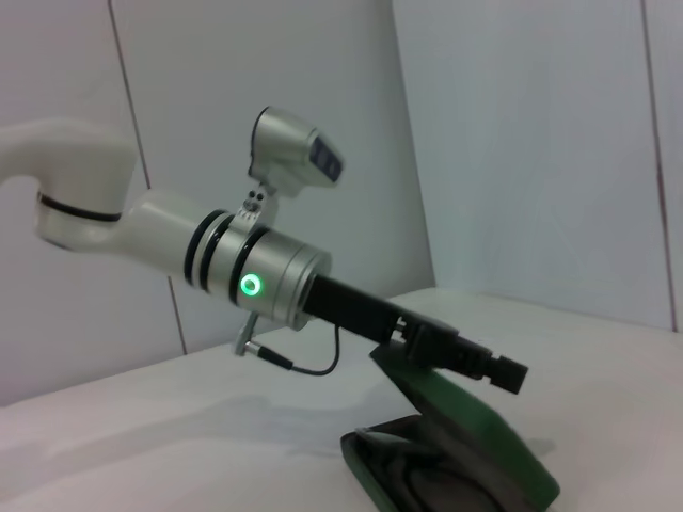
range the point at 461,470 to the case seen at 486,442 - 6 cm
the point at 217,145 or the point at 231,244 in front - the point at 231,244
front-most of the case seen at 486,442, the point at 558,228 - the case seen at 486,442
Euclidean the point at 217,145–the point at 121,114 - 12 cm
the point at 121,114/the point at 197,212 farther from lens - the point at 121,114
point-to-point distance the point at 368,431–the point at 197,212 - 21 cm
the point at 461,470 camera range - 40 cm
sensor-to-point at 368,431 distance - 49 cm
